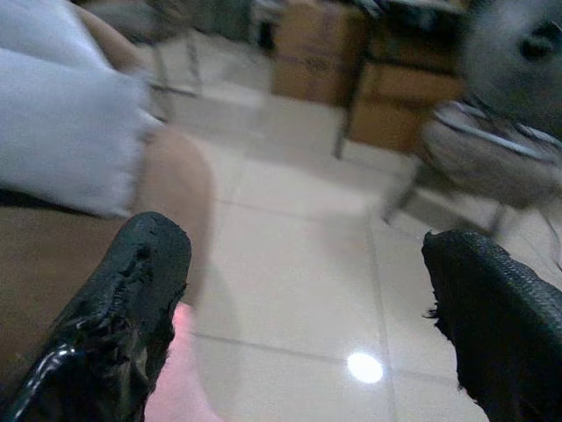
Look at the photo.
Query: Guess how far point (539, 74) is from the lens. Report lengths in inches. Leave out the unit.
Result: 39.4
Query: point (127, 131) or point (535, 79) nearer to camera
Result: point (127, 131)
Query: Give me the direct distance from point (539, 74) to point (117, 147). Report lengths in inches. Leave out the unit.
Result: 43.7
